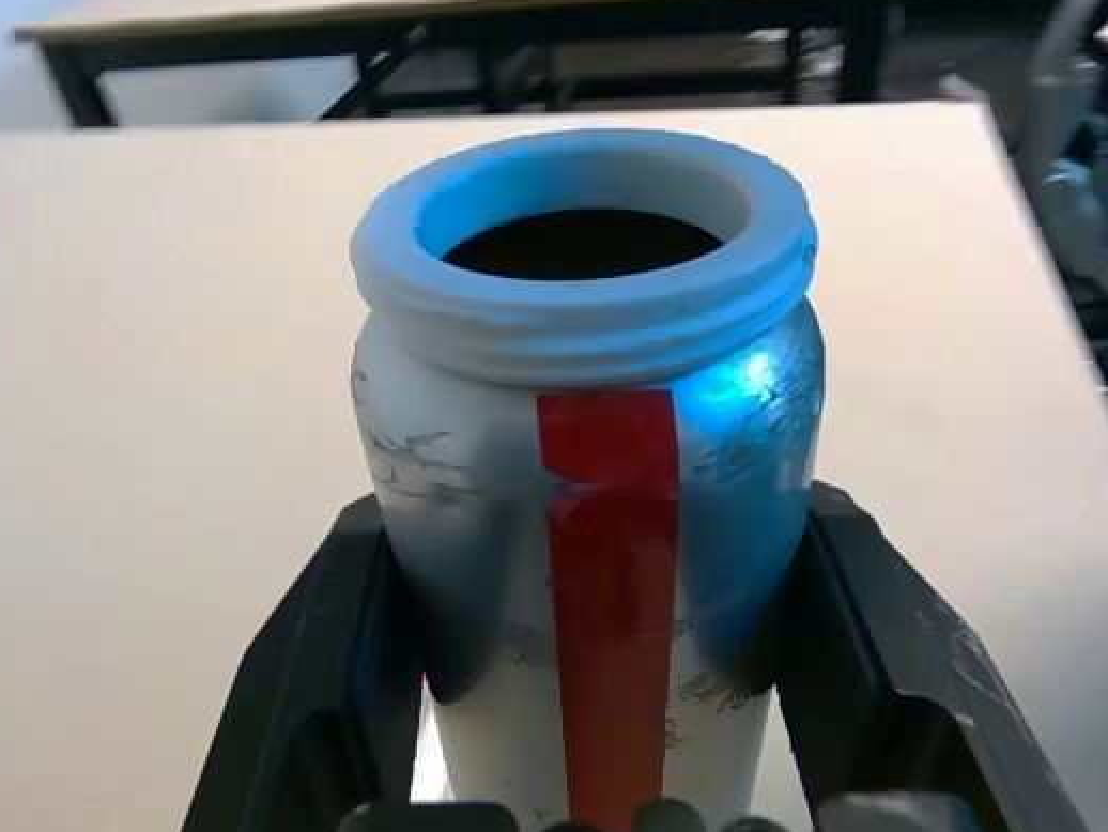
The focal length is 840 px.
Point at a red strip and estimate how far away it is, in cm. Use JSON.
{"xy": [610, 454], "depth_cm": 8.1}
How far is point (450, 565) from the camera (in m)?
0.093
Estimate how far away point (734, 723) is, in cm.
10.8
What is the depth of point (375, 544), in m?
0.100
